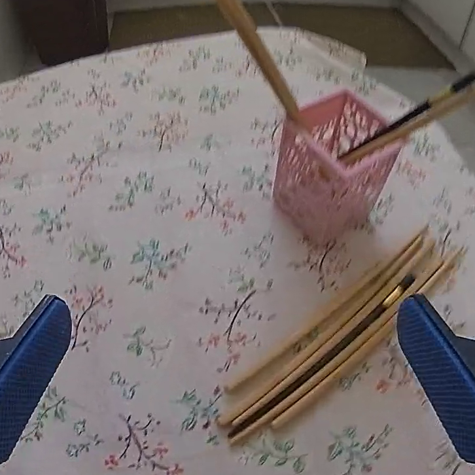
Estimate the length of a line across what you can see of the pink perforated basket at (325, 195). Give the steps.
Actual span ≈ 11.5 cm
Edges: (283, 211), (381, 116)
Apparent span = √((381 - 283)² + (211 - 116)²) = 136 px
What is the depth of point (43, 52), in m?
0.92
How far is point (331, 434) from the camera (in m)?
0.23
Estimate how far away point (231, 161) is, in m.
0.40
